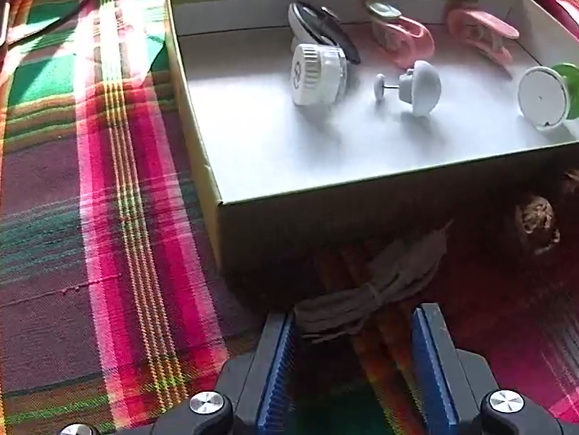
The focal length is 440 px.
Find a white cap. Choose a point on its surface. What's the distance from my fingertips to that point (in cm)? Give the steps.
Where the fingertips would meet: at (352, 319), depth: about 13.1 cm
White cap: at (318, 67), depth: about 17.7 cm
Forward = object depth - fingertip depth = 17.7 - 13.1 = 4.6 cm
Right of the fingertips: about -1.4 cm
Down from the fingertips: about -9.1 cm
Straight-line distance = sqrt(forward^2 + right^2 + down^2) = sqrt(4.6^2 + (-1.4)^2 + (-9.1)^2) = 10.3 cm
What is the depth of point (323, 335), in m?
0.132
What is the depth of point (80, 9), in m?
0.222
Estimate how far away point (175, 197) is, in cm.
15.3
